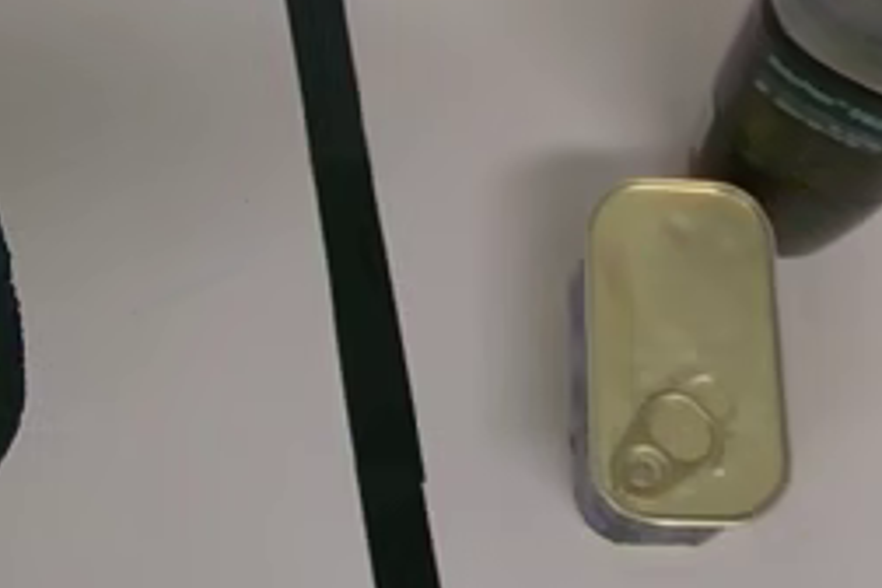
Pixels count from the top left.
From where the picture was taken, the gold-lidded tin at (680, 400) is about 38 cm away.
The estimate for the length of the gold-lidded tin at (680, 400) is 10 cm.
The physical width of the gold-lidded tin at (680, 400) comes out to 6 cm.
